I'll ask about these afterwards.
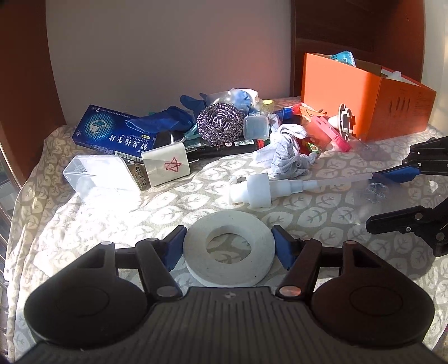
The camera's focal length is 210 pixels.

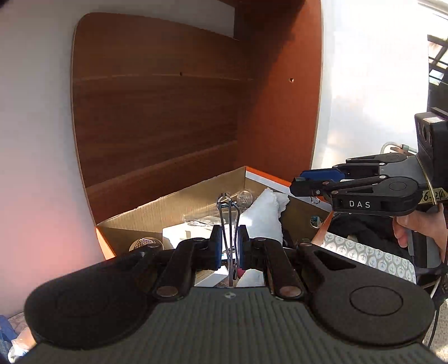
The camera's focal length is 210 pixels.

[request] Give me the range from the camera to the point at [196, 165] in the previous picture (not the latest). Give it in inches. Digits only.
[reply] 10.1
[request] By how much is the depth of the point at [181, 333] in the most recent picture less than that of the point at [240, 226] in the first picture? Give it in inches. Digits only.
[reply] 4.0
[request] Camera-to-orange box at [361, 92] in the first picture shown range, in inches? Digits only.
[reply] 9.2
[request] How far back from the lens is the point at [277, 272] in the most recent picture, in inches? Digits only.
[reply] 2.8
